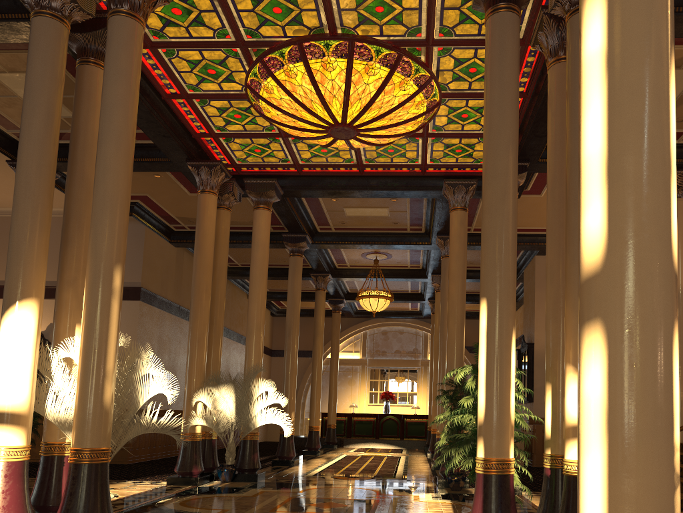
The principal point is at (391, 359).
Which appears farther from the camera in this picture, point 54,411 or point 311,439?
point 311,439

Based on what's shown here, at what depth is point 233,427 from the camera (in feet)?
36.0

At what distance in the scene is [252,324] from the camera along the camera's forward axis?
37.2ft

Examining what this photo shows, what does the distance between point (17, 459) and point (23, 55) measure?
6.00 metres

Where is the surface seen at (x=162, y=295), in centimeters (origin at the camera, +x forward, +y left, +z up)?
(1564, 609, 173)

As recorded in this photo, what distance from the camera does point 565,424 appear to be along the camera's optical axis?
5520 millimetres

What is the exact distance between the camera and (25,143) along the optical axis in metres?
5.88

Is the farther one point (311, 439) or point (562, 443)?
point (311, 439)

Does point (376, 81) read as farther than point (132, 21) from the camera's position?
Yes

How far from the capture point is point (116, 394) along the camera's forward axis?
639 centimetres

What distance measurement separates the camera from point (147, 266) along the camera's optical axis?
14.7 m

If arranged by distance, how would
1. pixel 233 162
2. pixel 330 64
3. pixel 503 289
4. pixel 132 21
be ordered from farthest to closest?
1. pixel 233 162
2. pixel 330 64
3. pixel 132 21
4. pixel 503 289

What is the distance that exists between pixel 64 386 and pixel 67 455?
2.57 feet

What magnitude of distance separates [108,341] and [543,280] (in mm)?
12956

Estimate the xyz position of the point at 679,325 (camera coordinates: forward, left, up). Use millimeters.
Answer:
(10468, -5266, 619)

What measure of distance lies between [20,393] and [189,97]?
5.53 metres

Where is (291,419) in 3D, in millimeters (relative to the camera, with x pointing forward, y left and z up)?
(14598, 2380, -1504)

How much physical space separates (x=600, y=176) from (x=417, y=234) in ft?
44.8

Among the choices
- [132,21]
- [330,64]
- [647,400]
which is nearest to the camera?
[647,400]

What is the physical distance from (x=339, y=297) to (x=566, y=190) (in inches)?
689

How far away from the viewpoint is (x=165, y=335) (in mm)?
15889

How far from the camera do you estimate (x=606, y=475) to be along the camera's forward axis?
6.64 feet

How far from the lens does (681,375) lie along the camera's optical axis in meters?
10.4
